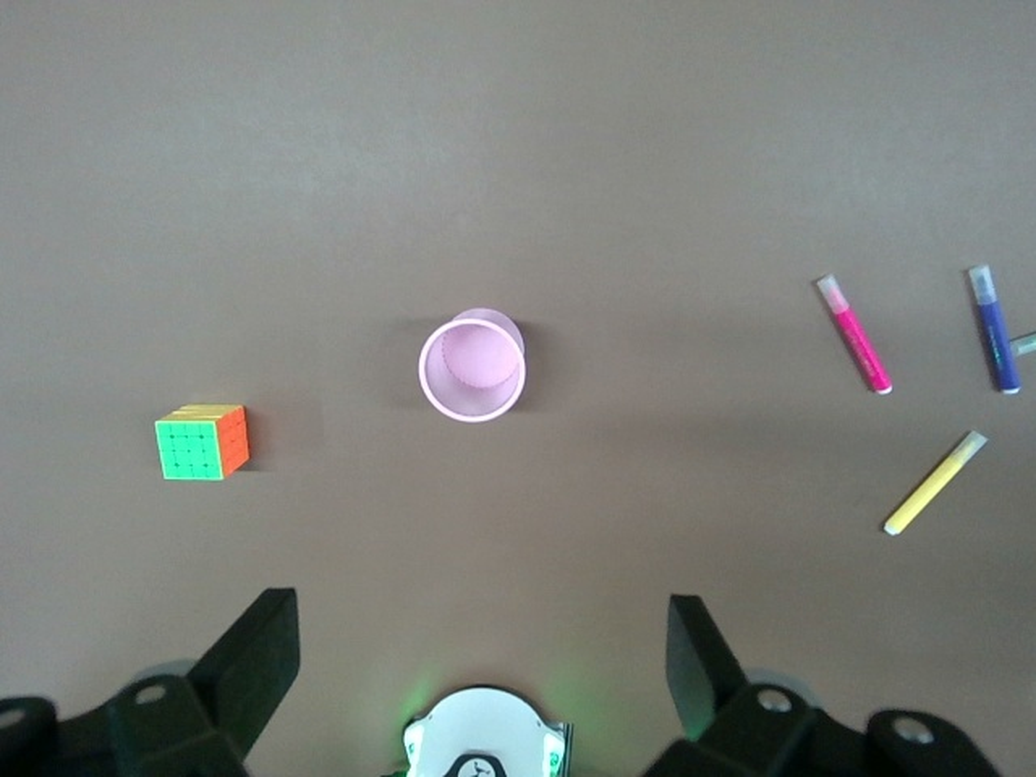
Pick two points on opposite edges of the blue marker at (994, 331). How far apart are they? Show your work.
Actual size ≈ 12.9 cm
Opposite edges: (977, 266), (1011, 392)
Size in pixels = √((1011 - 977)² + (392 - 266)²) = 131 px
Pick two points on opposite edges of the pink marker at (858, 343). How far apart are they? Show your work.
Actual size ≈ 13.1 cm
Opposite edges: (823, 277), (885, 392)
Size in pixels = √((885 - 823)² + (392 - 277)²) = 131 px
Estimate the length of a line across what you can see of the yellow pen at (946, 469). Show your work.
Actual size ≈ 13.3 cm
Opposite edges: (887, 532), (981, 434)
Size in pixels = √((981 - 887)² + (532 - 434)²) = 136 px
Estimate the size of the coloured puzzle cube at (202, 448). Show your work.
Actual size ≈ 7.5 cm
Opposite edges: (202, 405), (202, 479)
Size in pixels = 479 - 405 = 74 px
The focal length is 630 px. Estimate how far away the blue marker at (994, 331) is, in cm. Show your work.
Distance from the camera = focal length · actual size / size in pixels = 630 · 12.9 / 131 = 62.0 cm
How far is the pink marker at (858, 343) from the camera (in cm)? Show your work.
Distance from the camera = focal length · actual size / size in pixels = 630 · 13.1 / 131 = 63.0 cm
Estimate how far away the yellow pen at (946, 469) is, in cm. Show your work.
Distance from the camera = focal length · actual size / size in pixels = 630 · 13.3 / 136 = 61.6 cm
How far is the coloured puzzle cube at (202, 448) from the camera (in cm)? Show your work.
Distance from the camera = focal length · actual size / size in pixels = 630 · 7.5 / 74 = 63.9 cm
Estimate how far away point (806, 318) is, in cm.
60.4
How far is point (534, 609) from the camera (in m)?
0.695
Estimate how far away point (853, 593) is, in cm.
67.7
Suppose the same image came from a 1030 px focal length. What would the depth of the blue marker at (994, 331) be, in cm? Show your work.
Distance from the camera = focal length · actual size / size in pixels = 1030 · 12.9 / 131 = 101.4 cm
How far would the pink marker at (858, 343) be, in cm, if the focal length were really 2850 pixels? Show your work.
Distance from the camera = focal length · actual size / size in pixels = 2850 · 13.1 / 131 = 285.0 cm
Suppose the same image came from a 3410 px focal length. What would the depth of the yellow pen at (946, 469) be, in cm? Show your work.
Distance from the camera = focal length · actual size / size in pixels = 3410 · 13.3 / 136 = 333.5 cm
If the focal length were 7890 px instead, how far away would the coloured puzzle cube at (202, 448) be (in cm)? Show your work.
Distance from the camera = focal length · actual size / size in pixels = 7890 · 7.5 / 74 = 799.7 cm
